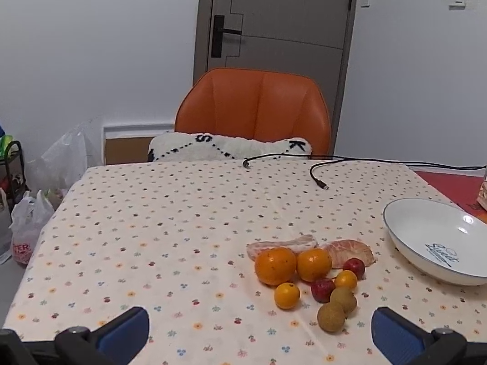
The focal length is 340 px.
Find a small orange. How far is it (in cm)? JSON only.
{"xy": [277, 263], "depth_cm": 33.5}
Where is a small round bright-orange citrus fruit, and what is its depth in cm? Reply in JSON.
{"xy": [312, 263], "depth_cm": 34.5}
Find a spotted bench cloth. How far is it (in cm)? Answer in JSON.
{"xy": [158, 238], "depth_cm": 40.6}
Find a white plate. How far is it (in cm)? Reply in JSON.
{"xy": [443, 240], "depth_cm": 45.9}
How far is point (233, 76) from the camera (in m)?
1.01
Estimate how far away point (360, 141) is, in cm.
176.7
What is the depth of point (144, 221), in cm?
43.6
